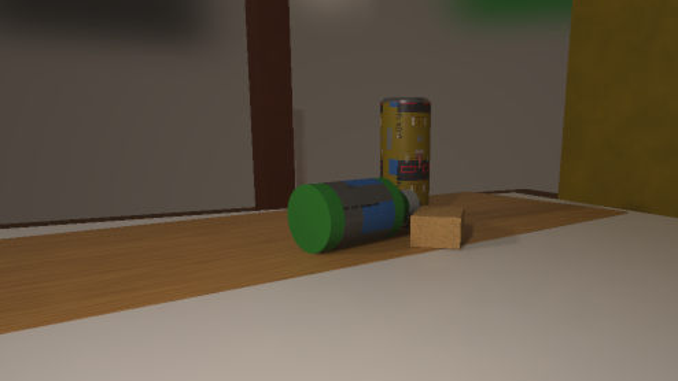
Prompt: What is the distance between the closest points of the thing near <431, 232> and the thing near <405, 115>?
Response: 24 mm.

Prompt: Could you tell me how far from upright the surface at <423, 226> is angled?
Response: 0 degrees.

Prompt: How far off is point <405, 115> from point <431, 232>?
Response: 136 mm.

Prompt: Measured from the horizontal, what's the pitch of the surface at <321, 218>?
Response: 90 degrees.

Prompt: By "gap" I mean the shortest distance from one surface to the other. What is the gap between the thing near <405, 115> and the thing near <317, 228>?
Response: 7 mm.

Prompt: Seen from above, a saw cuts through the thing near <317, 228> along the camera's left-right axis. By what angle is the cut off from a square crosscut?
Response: 49 degrees.

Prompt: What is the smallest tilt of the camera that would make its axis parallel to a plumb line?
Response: 83 degrees.

